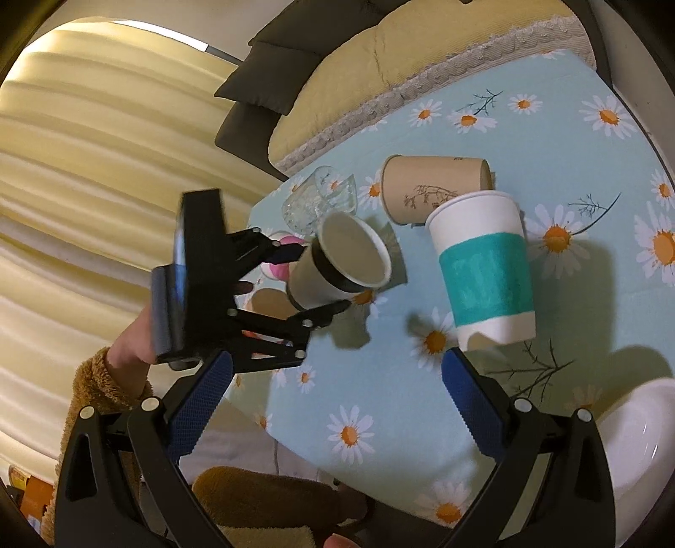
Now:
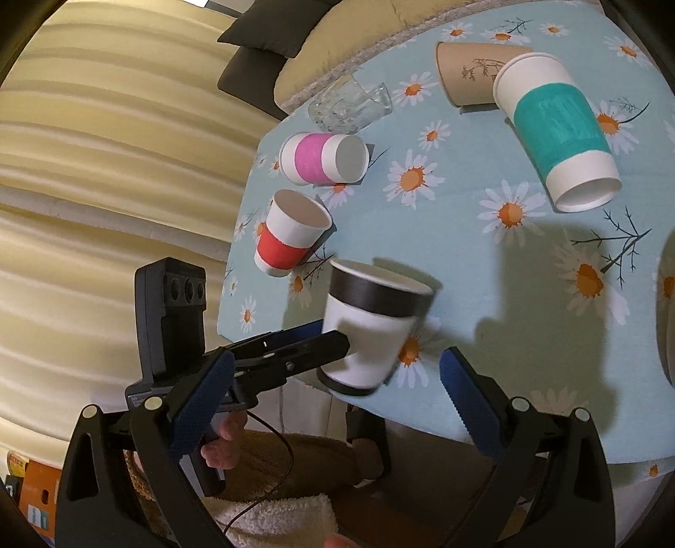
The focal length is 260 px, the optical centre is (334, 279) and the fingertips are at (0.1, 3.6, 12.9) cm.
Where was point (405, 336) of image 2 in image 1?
[345, 425]
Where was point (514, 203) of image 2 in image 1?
[439, 332]
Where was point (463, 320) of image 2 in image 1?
[388, 422]
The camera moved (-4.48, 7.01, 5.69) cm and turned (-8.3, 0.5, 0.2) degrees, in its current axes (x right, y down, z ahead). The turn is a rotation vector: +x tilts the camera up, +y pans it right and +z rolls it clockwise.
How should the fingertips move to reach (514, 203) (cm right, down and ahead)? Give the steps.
In image 1: (439, 332)
Lens distortion: too large to triangulate
Depth: about 15.1 cm
Right of the camera: about 13.2 cm
Down from the camera: about -5.6 cm
From the fingertips = (right, down, depth) - fingertips = (13.2, -5.6, 15.1) - (0.1, 3.6, 12.9) = (13.1, -9.2, 2.2) cm
Would the fingertips close on that exact spot? no
